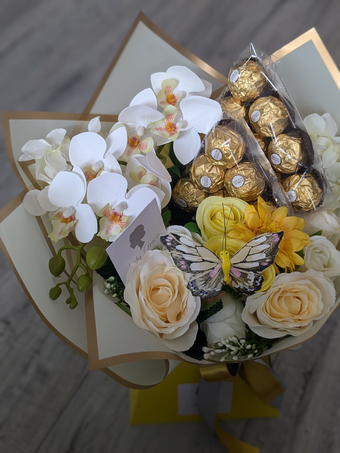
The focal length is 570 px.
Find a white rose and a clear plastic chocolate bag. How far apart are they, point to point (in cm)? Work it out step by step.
White rose: at (162, 300), depth ≈ 44.6 cm
Clear plastic chocolate bag: at (277, 129), depth ≈ 50.4 cm
Gap across the image ≈ 17.6 cm
Depth gap = 50.4 − 44.6 = 5.8 cm
Distance = √(gap across the image² + depth gap²) = √(17.6² + 5.8²) = 18.5 cm
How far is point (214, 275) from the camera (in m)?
0.43
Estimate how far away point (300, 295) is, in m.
0.45
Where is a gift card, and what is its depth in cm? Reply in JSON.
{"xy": [137, 239], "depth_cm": 45.7}
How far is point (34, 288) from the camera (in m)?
0.46
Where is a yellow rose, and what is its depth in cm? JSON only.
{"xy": [290, 304], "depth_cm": 45.0}
